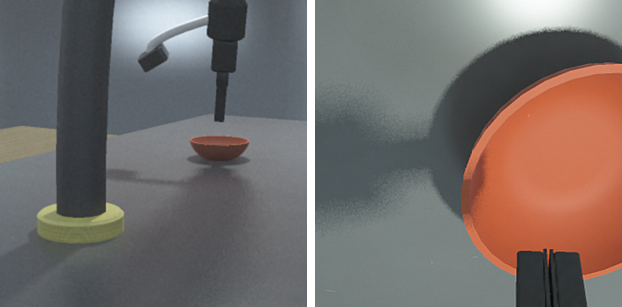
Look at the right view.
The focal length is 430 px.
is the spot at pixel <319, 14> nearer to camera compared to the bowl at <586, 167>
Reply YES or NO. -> YES
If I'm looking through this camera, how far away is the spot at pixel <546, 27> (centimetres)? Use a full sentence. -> In this image, the depth of the spot at pixel <546, 27> is roughly 15.7 cm.
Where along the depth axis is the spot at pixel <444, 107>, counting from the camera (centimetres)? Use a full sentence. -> From where the picture was taken, the spot at pixel <444, 107> is about 16.9 cm away.
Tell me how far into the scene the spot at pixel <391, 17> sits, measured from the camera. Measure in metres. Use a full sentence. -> The distance from the camera to the spot at pixel <391, 17> is 0.150 m.
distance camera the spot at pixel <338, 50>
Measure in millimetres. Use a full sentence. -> Measured from the camera, the spot at pixel <338, 50> is 153 mm away.
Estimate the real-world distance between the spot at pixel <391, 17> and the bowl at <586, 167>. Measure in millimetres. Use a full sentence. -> Taking depth into account, the spot at pixel <391, 17> and the bowl at <586, 167> are 101 mm apart.
